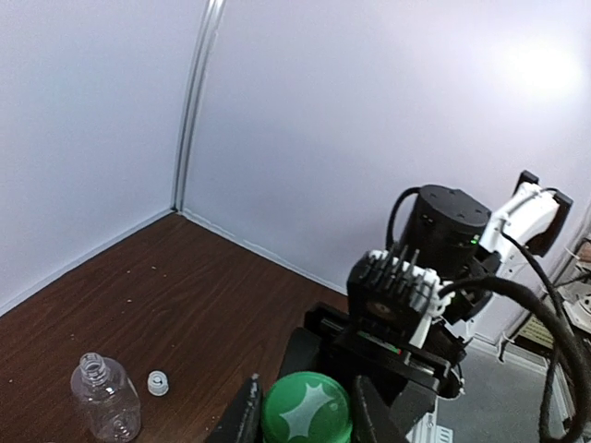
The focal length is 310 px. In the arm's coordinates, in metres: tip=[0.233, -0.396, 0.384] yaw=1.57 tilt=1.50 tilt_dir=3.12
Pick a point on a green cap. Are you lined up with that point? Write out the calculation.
Green cap: at (307, 410)
Where the gripper would land if it went straight down: (306, 391)
Gap right in the image ~ -0.002 m
Gap up in the image ~ -0.011 m
Image right, in the arm's axes = (cos(yaw), sin(yaw)) = (cos(1.57), sin(1.57)) = (0.001, 1.000)
Image up, in the arm's axes = (-sin(yaw), cos(yaw)) = (-1.000, 0.001)
Move = gap right * image right + gap up * image up = -0.002 * (0.001, 1.000) + (-0.011) * (-1.000, 0.001) = (0.011, -0.002) m
Goal = tip + move = (0.233, -0.396) + (0.011, -0.002) = (0.244, -0.398) m
Length of the move = sqrt(0.011**2 + (-0.002)**2) = 0.011 m
Lined up (within 0.02 m)? 0.011 < 0.02, so yes
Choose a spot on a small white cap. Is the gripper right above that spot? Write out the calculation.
Small white cap: at (157, 378)
Where the gripper would land if it went straight down: (306, 391)
Gap right in the image ~ -0.138 m
Gap up in the image ~ 0.185 m
Image right, in the arm's axes = (cos(yaw), sin(yaw)) = (cos(1.57), sin(1.57)) = (0.001, 1.000)
Image up, in the arm's axes = (-sin(yaw), cos(yaw)) = (-1.000, 0.001)
Move = gap right * image right + gap up * image up = -0.138 * (0.001, 1.000) + 0.185 * (-1.000, 0.001) = (-0.185, -0.138) m
Goal = tip + move = (0.233, -0.396) + (-0.185, -0.138) = (0.048, -0.534) m
Length of the move = sqrt((-0.185)**2 + (-0.138)**2) = 0.231 m
Lined up (within 0.02 m)? 0.231 >= 0.02, so no
